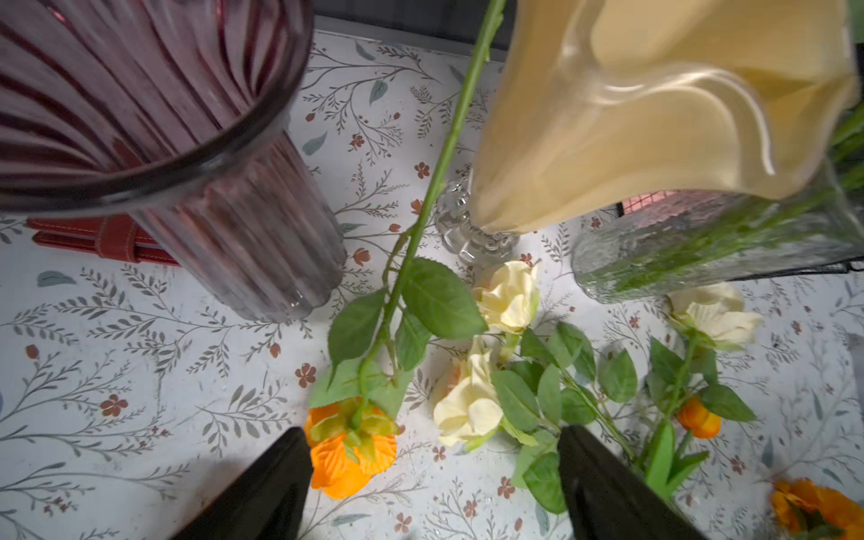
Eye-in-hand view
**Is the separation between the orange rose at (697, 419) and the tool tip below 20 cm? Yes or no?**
No

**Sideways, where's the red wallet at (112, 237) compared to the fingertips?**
Left: 8.9 in

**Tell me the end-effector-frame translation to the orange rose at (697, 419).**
Right: 10.2 in, down: 6.6 in and forward: 5.5 in

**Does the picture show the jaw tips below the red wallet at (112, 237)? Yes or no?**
Yes

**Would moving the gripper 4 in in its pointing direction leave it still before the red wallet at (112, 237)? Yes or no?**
Yes

